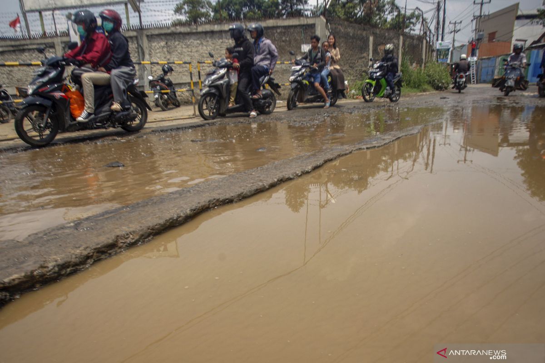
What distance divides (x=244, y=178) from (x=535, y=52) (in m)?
27.1

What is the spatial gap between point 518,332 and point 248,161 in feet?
8.70

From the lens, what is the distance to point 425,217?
6.81ft

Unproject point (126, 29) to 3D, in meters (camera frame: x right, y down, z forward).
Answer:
(-4.44, -4.62, 10.96)

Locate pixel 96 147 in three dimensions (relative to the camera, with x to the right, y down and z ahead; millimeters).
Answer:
(-2244, -436, 4602)

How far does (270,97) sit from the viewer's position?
7.87 metres

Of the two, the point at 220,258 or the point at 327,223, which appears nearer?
the point at 220,258

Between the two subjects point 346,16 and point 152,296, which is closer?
point 152,296

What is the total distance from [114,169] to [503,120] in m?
5.81

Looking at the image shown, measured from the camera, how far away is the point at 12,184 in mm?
3025

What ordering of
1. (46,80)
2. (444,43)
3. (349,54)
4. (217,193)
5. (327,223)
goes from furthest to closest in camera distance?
1. (444,43)
2. (349,54)
3. (46,80)
4. (217,193)
5. (327,223)

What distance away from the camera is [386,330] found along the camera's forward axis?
1.22 meters

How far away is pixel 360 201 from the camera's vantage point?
238cm

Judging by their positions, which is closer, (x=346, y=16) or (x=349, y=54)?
(x=349, y=54)

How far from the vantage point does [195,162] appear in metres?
3.54

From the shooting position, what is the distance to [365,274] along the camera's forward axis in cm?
153

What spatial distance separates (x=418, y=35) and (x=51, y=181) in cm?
2064

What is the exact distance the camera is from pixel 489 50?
36.8 m

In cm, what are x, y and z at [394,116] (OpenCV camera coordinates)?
(227, -120, 670)

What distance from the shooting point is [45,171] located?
3.45 meters

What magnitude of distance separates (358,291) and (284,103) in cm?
991

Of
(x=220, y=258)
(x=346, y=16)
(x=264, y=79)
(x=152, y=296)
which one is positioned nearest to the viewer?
(x=152, y=296)

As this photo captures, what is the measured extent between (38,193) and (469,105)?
8902mm
